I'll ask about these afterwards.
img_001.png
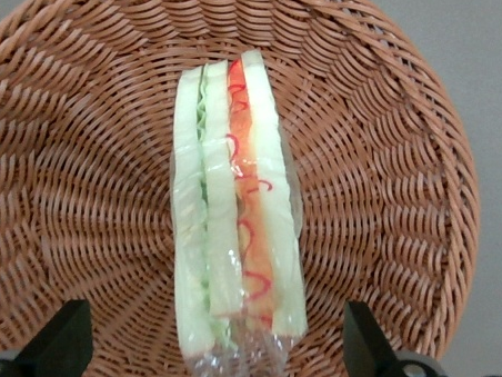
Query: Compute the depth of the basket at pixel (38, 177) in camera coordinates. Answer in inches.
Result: 10.5 in
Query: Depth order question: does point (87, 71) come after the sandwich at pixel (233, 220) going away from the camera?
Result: Yes
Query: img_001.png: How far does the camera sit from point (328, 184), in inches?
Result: 10.2 in
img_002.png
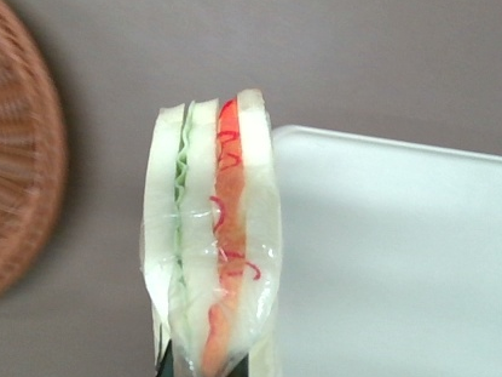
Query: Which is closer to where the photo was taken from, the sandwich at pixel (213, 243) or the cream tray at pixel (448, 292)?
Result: The sandwich
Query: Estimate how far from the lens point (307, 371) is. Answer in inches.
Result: 17.0 in
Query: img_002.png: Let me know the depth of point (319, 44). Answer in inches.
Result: 15.2 in
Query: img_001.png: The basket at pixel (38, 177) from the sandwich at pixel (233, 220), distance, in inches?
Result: 6.5 in
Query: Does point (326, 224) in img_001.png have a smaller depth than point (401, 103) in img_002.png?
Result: Yes
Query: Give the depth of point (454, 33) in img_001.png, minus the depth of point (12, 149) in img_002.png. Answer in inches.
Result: -5.0 in
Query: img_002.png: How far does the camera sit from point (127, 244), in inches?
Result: 16.3 in
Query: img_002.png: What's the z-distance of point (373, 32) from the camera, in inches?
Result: 15.1 in
